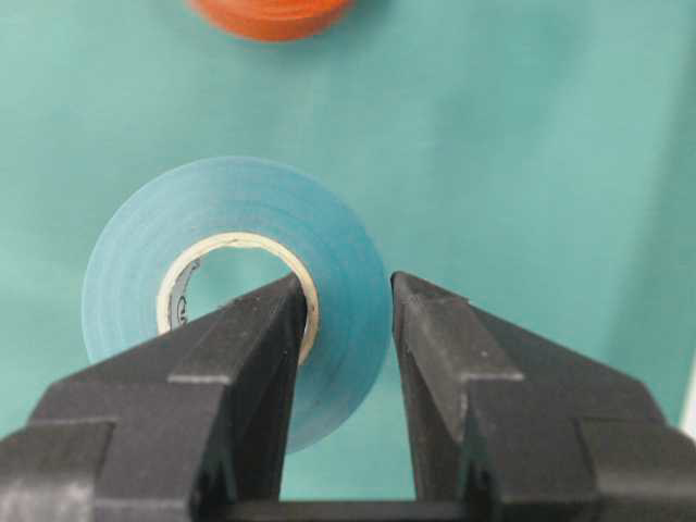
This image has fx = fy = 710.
does the point at (322,223) exceed 8 centimetres in distance from the camera
[A] Yes
[B] No
Answer: [A] Yes
What distance is the point at (275,375) from the camera at?
[A] 6.1 centimetres
[B] 12.9 centimetres
Answer: [B] 12.9 centimetres
Measured from the camera, is the point at (151,270) farther than the point at (181,472)?
[A] No
[B] Yes
Answer: [B] Yes
Which is at less depth: the point at (277,73) or the point at (283,394)?
[A] the point at (283,394)
[B] the point at (277,73)
Answer: [A] the point at (283,394)
